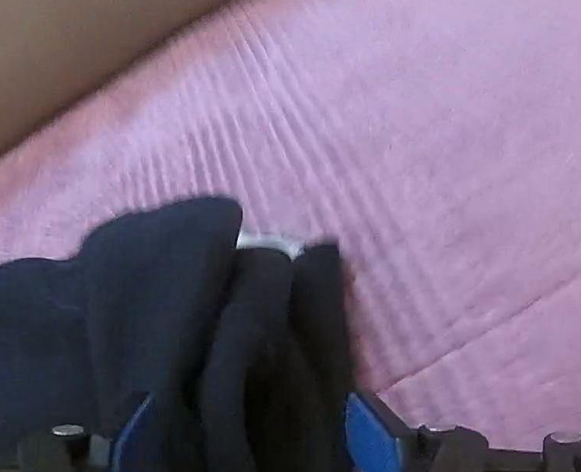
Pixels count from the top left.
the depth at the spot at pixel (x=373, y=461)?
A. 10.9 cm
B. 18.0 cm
A
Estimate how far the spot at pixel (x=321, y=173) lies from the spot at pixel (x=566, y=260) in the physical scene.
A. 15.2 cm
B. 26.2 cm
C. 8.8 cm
A
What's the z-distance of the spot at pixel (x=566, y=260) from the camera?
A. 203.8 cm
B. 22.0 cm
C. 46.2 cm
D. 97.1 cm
B
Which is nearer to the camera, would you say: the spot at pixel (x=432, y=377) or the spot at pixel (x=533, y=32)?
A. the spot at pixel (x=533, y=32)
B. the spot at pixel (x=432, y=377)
B
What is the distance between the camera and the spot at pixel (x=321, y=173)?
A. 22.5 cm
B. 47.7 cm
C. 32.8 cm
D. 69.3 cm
C
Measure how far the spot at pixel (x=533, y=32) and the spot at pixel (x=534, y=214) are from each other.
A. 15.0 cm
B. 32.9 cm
A
